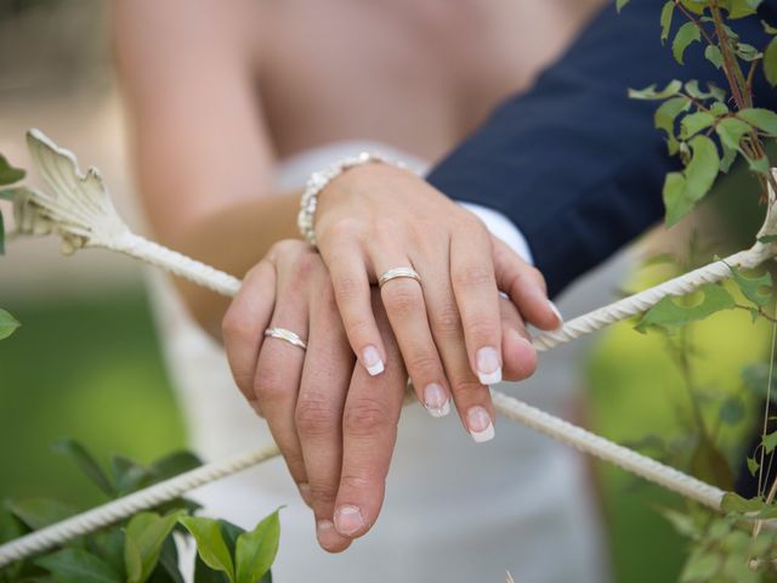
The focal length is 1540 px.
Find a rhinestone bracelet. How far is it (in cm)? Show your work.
Position in the image: (323, 182)
Opposite edges: (296, 220), (370, 152)
Size in the image = sqrt((370 - 296)**2 + (220 - 152)**2) = 100 px
Real size ~ 4.6 cm
Depth = focal length * real size / size in the image = 1540 * 4.6 / 100 = 70.8 cm
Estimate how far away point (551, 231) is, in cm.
80.0
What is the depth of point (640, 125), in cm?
82.2
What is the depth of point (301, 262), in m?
0.643
